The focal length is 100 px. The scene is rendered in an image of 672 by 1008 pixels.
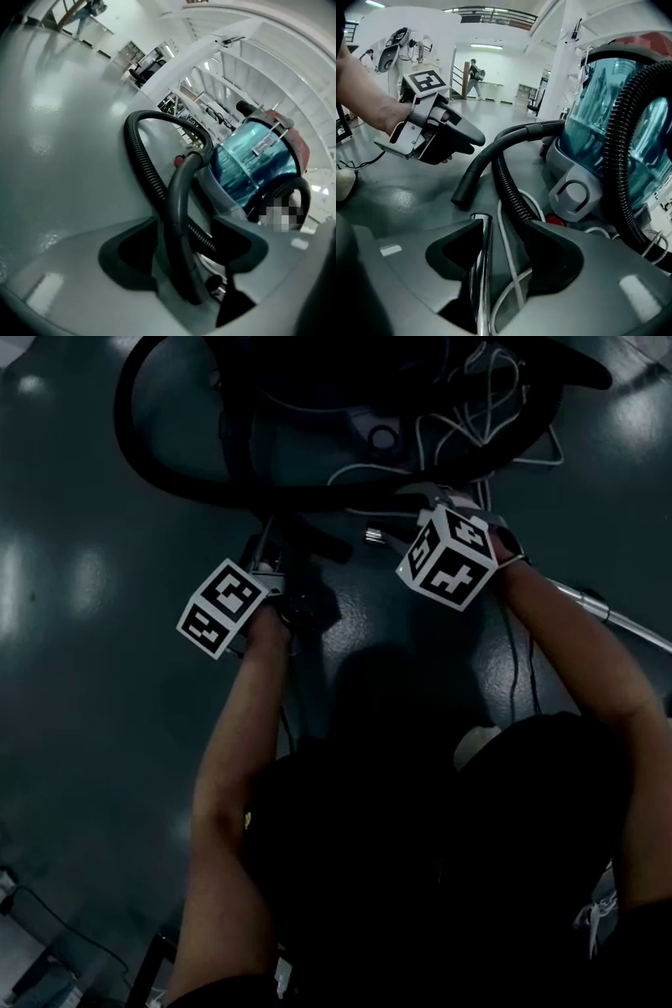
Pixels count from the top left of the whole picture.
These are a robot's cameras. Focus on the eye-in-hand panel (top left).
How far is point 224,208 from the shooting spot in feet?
0.745

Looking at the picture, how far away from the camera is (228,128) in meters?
0.694

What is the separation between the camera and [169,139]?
1.687 feet

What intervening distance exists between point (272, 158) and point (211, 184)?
18.3 cm

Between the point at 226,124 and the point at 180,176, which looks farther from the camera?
the point at 226,124

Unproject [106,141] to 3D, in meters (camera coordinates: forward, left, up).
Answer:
(0.197, 0.135, 0.057)

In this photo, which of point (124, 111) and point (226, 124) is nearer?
point (124, 111)

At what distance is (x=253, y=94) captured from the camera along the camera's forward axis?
2.940 ft

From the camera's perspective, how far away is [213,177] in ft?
0.845

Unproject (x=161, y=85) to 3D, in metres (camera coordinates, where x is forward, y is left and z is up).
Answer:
(1.035, 0.117, 1.040)

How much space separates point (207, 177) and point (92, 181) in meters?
0.263

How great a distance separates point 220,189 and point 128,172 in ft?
0.745

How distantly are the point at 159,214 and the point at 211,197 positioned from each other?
0.506ft

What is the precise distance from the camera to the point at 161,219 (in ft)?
0.520

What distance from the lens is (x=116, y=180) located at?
0.531 ft

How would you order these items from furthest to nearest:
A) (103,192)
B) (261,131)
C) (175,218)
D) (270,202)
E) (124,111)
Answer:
(124,111) > (261,131) > (270,202) > (103,192) > (175,218)

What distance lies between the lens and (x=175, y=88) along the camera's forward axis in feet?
3.283
